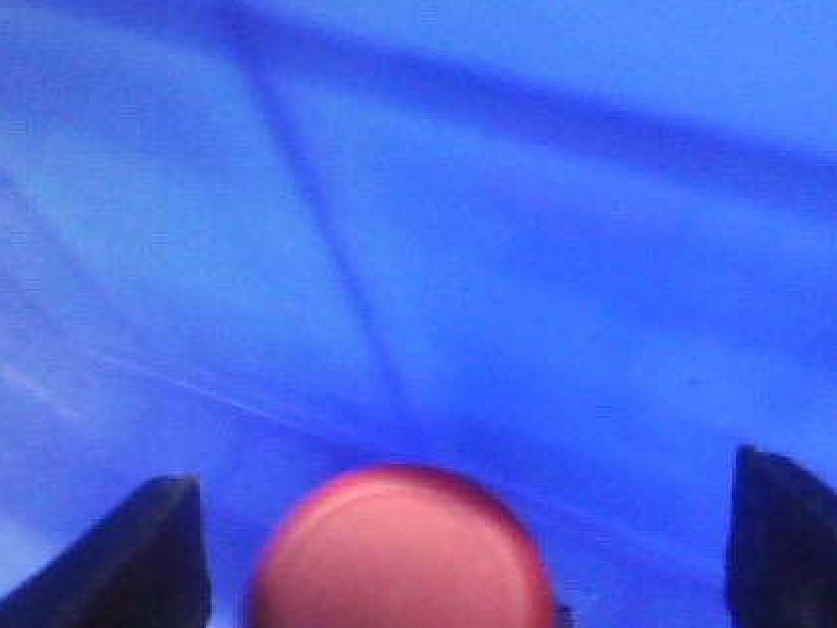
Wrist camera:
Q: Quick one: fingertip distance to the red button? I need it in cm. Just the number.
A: 1.1
